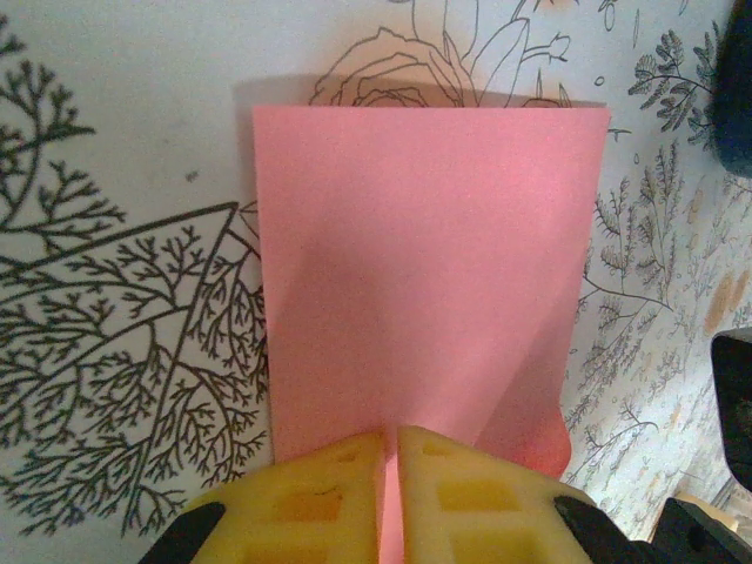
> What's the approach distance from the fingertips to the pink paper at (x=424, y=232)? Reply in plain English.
It's 0.3 in.
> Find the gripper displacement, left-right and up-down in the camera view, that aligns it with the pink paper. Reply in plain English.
About 0.2 in right and 1.7 in up.
